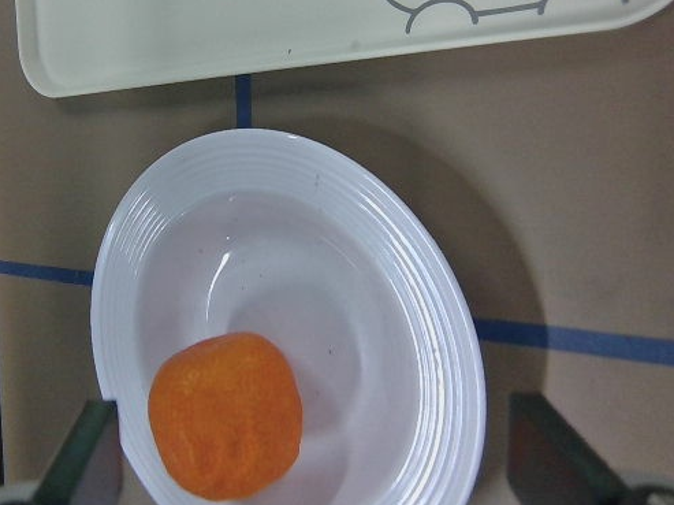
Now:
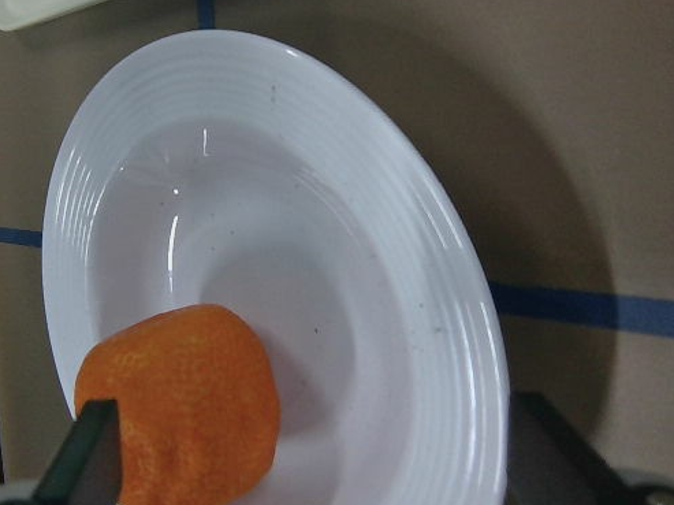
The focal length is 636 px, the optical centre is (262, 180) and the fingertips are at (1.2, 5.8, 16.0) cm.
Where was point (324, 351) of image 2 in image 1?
[335, 368]
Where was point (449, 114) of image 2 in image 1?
[436, 196]
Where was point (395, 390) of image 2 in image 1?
[396, 397]
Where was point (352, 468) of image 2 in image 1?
[358, 458]
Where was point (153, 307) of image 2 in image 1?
[188, 334]
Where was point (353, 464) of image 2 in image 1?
[359, 455]
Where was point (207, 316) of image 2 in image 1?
[253, 341]
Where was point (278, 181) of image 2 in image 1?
[304, 238]
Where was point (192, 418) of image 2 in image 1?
[251, 418]
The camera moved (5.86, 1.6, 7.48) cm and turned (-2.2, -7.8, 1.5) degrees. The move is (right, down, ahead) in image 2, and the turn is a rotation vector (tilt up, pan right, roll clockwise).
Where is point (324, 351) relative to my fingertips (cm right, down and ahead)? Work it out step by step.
Same point in image 1: (335, 368)
Lens distortion: small
Without the rotation = (335, 368) rotated by (2.2, 7.8, -1.5) degrees = (428, 343)
Disparity in x = 428 - 324 = 104 px
Pixels from centre = 428 - 262 = 166 px
Depth = (focal length * move right - pixels from centre * move ahead) / disparity = (636 * 5.86 - 166 * 7.48) / 104 = (3726.96 - 1241.68) / 104 = 2485.28 / 104 = 23.9 cm
Right of the camera = (x - centre x) * depth / focal length = (324 - 262) * 23.9 / 636 = 2.3 cm
Down from the camera = (y - centre y) * depth / focal length = (351 - 180) * 23.9 / 636 = 6.4 cm
Offset = (right, down, depth) - fingertips = (2.3, 6.4, 23.9) - (1.2, 5.8, 16.0) = (1.1, 0.6, 7.9) cm
Would the fingertips close on that exact spot? no
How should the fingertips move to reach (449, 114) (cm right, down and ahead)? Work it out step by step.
Same point in image 1: (436, 196)
Lens distortion: small
Without the rotation = (436, 196) rotated by (2.2, 7.8, -1.5) degrees = (533, 166)
Disparity in x = 533 - 449 = 84 px
Pixels from centre = 533 - 262 = 271 px
Depth = (focal length * move right - pixels from centre * move ahead) / disparity = (636 * 5.86 - 271 * 7.48) / 84 = (3726.96 - 2027.08) / 84 = 1699.88 / 84 = 20.2 cm
Right of the camera = (x - centre x) * depth / focal length = (449 - 262) * 20.2 / 636 = 5.9 cm
Down from the camera = (y - centre y) * depth / focal length = (114 - 180) * 20.2 / 636 = -2.1 cm
Offset = (right, down, depth) - fingertips = (5.9, -2.1, 20.2) - (1.2, 5.8, 16.0) = (4.7, -7.9, 4.2) cm
Would the fingertips close on that exact spot? no
